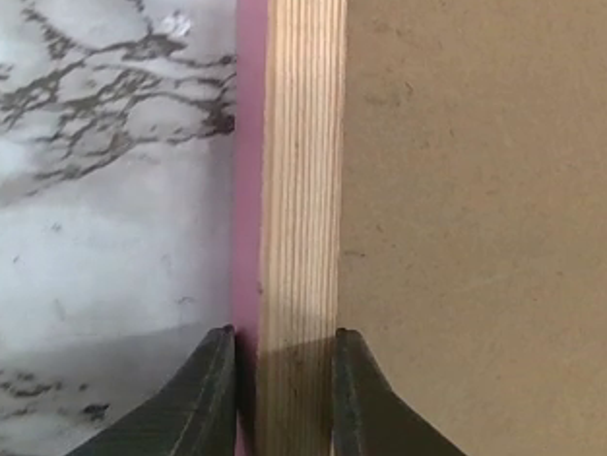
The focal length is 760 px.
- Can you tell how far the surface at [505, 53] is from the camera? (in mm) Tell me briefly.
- The surface at [505, 53] appears at a camera distance of 162 mm.
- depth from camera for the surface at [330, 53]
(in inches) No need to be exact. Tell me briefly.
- From where the picture was taken, the surface at [330, 53] is about 5 in away.
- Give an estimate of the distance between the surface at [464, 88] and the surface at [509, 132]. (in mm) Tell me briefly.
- The distance of the surface at [464, 88] from the surface at [509, 132] is about 15 mm.
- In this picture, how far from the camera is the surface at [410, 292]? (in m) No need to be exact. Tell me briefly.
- Looking through the camera, the surface at [410, 292] is about 0.16 m away.
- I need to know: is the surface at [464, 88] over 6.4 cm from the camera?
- yes
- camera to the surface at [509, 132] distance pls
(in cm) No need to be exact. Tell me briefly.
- The surface at [509, 132] has a depth from the camera of 16 cm.
